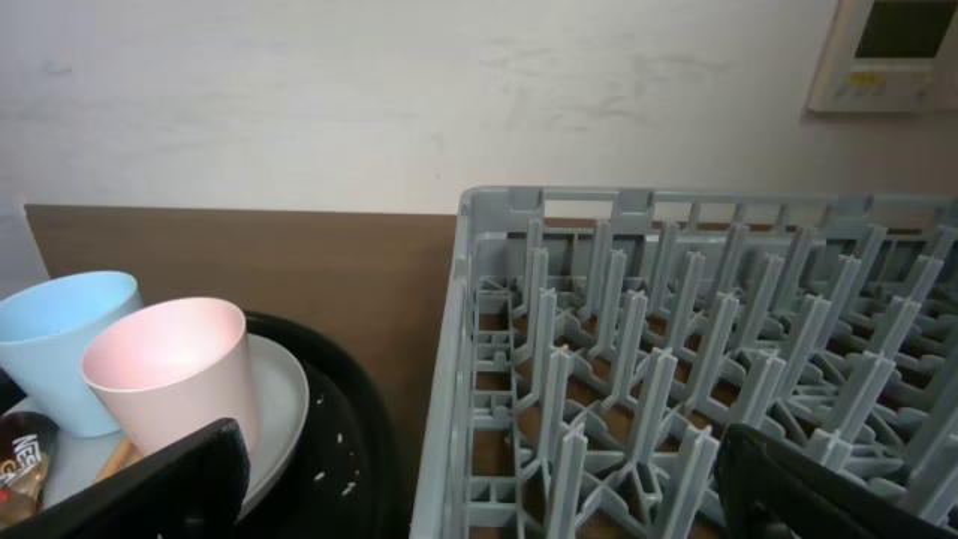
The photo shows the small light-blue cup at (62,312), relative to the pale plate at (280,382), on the left.
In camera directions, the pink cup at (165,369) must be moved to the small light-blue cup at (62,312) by 8 cm to the left, 3 cm up and 2 cm forward.
